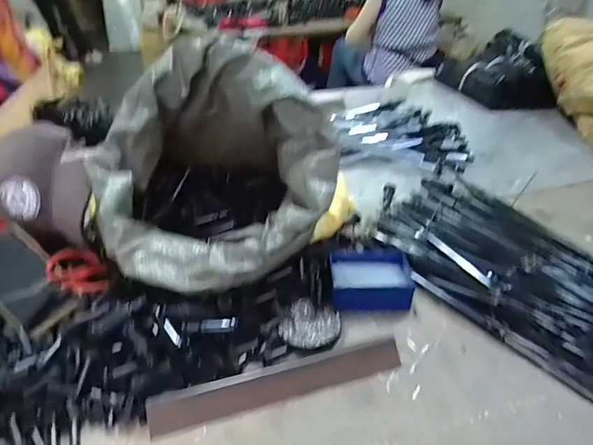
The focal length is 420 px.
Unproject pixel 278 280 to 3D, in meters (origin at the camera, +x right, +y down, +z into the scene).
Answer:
(-0.025, 0.080, 0.580)

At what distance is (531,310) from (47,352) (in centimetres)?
59.9

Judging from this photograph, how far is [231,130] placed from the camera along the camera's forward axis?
627mm

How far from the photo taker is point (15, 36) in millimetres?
1657

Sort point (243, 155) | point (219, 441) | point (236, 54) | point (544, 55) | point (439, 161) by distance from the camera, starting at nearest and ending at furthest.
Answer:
point (219, 441)
point (236, 54)
point (243, 155)
point (439, 161)
point (544, 55)

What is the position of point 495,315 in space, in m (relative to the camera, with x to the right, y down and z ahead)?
(0.259, 0.122, 0.546)

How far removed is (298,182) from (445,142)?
2.207 ft

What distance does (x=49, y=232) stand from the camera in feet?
1.976

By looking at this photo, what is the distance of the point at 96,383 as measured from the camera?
0.447m

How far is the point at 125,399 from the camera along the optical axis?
17.33 inches

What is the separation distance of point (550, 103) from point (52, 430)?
5.181 feet

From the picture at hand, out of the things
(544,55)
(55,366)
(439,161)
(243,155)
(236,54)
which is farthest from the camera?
(544,55)

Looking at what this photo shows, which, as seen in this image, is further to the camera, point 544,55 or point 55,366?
point 544,55

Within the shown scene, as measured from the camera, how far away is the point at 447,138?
3.508 ft

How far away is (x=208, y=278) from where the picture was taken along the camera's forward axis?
502 millimetres

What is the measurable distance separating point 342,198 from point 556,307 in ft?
1.083

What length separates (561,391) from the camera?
0.466m

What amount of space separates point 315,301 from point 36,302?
0.364 metres

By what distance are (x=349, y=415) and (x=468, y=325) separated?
0.209m

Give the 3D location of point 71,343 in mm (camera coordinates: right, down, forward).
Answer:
(-257, 138, 479)

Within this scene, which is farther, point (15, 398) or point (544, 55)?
point (544, 55)

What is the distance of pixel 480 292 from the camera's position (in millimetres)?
564

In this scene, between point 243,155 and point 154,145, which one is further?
point 243,155
